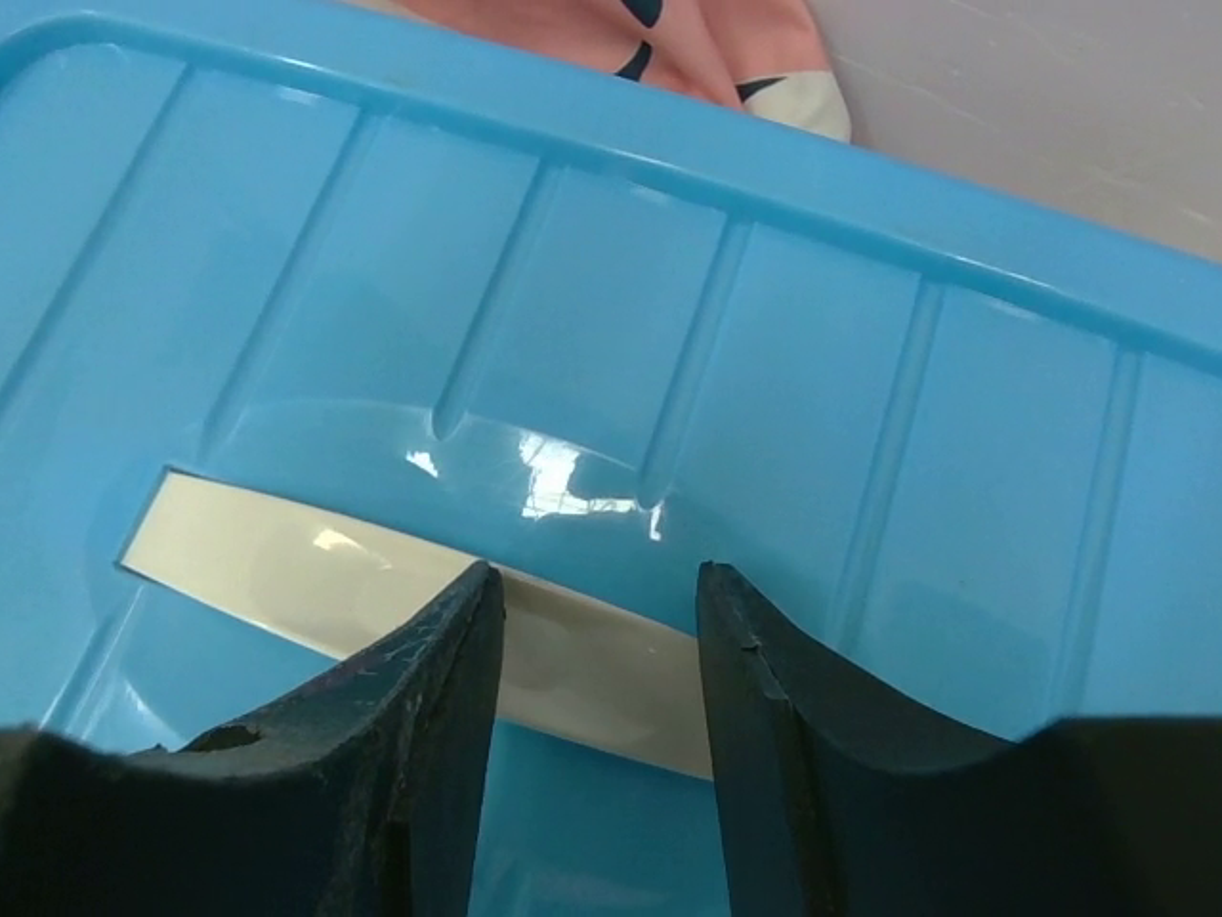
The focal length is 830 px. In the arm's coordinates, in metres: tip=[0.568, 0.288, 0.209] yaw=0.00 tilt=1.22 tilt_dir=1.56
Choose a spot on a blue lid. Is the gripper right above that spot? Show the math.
Blue lid: at (314, 253)
Where the gripper would land: (604, 581)
Gap right in the picture ≈ -0.061 m
Gap up in the picture ≈ 0.068 m
Picture right, in the arm's axes = (cos(yaw), sin(yaw)) = (cos(0.00), sin(0.00)) = (1.000, 0.000)
Picture up, in the arm's axes = (-sin(yaw), cos(yaw)) = (0.000, 1.000)
Move = gap right × picture right + gap up × picture up = -0.061 × (1.000, 0.000) + 0.068 × (0.000, 1.000) = (-0.061, 0.068) m
Target = tip + move = (0.568, 0.288) + (-0.061, 0.068) = (0.507, 0.356) m
Length of the move = √((-0.061)² + 0.068²) = 0.091 m
Lined up (within 0.02 m)? 0.091 ≥ 0.02, so no
